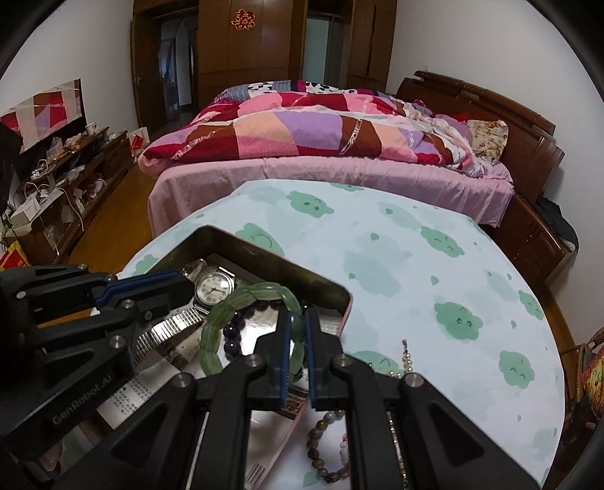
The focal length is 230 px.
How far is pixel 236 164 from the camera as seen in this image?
0.715m

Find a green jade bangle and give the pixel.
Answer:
[227,305]

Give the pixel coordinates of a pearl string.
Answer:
(406, 358)

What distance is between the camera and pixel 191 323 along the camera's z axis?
0.174m

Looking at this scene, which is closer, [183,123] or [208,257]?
[208,257]

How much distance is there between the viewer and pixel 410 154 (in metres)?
0.852

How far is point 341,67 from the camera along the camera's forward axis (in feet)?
7.525

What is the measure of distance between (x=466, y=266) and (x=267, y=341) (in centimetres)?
27.9

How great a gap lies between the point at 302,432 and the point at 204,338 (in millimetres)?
98

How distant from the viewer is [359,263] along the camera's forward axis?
24.3 centimetres

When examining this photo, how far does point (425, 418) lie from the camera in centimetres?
4.7

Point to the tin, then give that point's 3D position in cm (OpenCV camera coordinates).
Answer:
(264,256), at (-2.5, 0.0, 19.2)

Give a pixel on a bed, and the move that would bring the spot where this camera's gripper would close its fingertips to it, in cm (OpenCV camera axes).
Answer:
(321,170), offset (9.1, -34.1, 63.7)

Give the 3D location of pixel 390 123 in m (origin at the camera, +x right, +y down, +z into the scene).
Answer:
(0.467, -0.657, 0.923)

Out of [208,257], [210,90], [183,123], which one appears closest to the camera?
[208,257]

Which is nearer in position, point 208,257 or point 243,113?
point 208,257

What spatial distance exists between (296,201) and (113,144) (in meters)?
2.037

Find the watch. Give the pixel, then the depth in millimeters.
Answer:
(213, 288), 195 millimeters

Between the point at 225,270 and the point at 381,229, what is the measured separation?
196 mm

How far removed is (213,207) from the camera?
0.295 meters

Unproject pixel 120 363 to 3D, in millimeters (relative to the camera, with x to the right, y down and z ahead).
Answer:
(-66, 41, 62)

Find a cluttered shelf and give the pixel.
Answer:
(57, 181)

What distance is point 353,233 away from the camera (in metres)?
0.274
